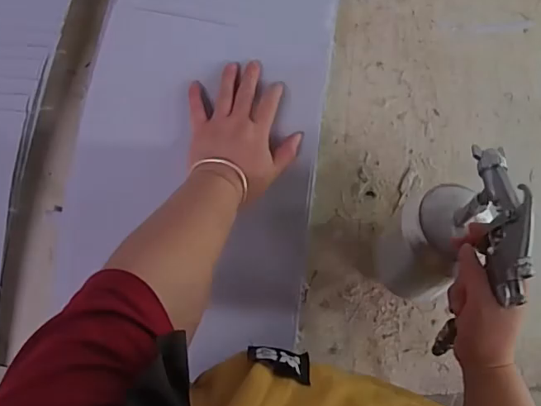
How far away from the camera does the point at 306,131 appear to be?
0.577 m

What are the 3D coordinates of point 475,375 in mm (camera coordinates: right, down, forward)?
(174, 150, 394)

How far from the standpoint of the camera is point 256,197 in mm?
520

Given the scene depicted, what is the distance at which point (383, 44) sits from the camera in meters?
0.663

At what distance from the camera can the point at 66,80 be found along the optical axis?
573 millimetres

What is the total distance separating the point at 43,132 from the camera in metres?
0.551

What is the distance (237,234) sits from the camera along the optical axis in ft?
1.670

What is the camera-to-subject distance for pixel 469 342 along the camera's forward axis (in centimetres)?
39.5

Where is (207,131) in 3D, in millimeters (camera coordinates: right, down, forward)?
(-67, -76, 537)

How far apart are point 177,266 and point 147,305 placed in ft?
0.273

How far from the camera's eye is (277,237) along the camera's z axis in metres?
0.522

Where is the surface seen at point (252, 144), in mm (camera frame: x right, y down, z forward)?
(-19, -62, 533)

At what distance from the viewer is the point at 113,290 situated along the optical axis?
0.310 metres
